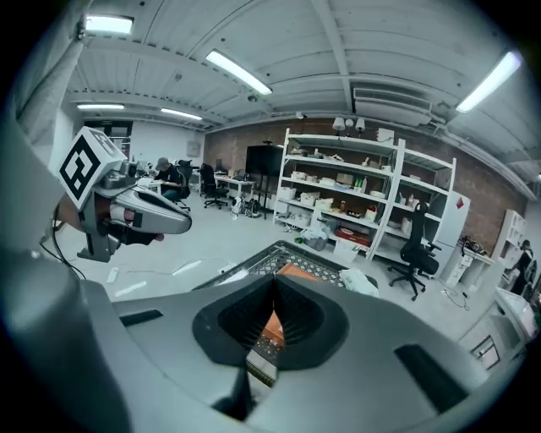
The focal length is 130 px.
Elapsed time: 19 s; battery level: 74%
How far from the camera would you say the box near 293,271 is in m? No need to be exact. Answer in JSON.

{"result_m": 0.5}

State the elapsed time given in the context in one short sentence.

The elapsed time is 19 s.

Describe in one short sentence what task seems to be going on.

Someone seems to be using hand-held grippers to handle something at a work surface.

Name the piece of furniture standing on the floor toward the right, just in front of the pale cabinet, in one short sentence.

It is a black office chair on wheels.

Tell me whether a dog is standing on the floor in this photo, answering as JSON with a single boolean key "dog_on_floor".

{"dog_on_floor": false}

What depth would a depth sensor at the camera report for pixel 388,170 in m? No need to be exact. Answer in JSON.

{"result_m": 1.5}

